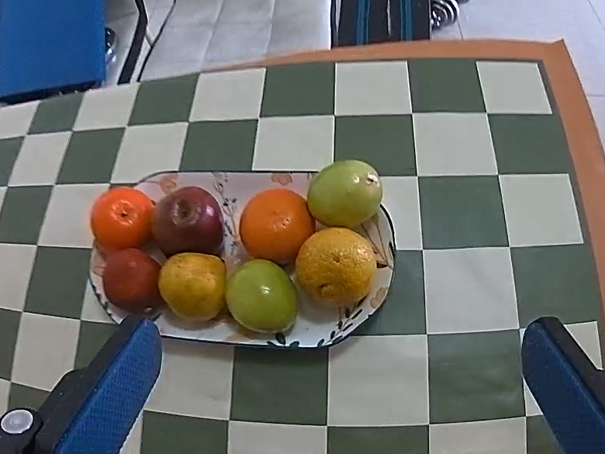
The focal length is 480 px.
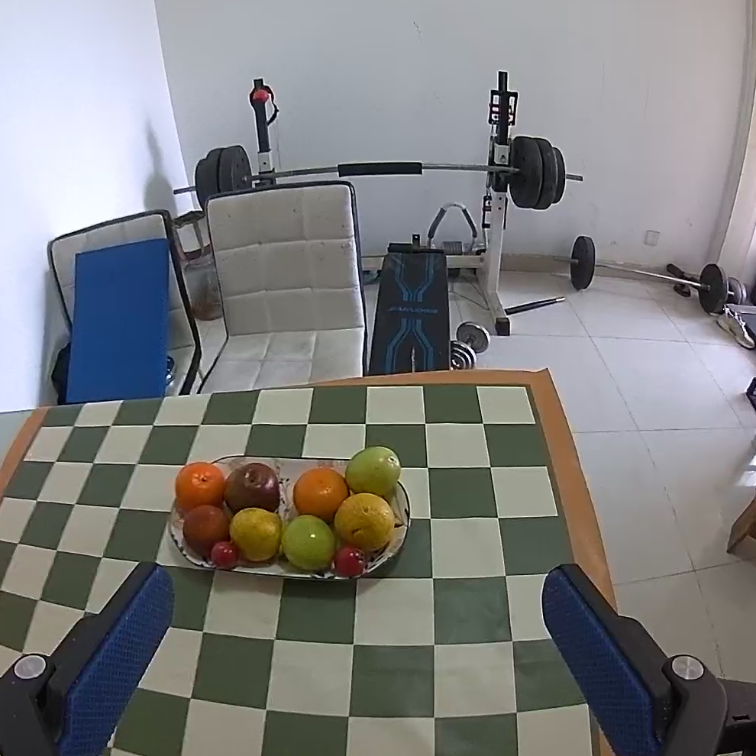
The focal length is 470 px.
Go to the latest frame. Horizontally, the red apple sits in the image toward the left.
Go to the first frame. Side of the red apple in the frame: left.
